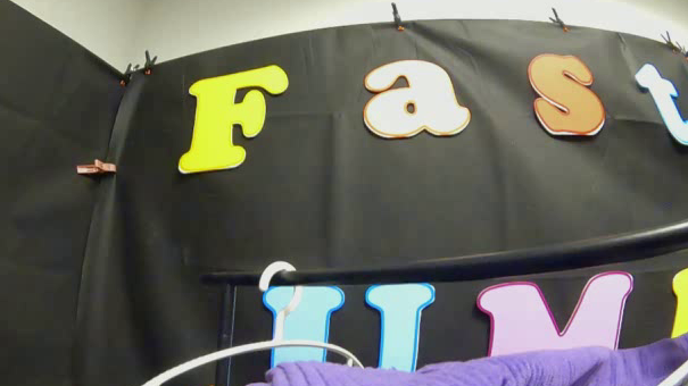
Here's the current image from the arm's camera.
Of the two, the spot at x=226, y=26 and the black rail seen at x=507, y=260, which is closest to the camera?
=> Going with the black rail seen at x=507, y=260.
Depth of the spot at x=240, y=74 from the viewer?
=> It's about 37.6 in away.
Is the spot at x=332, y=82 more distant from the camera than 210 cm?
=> no
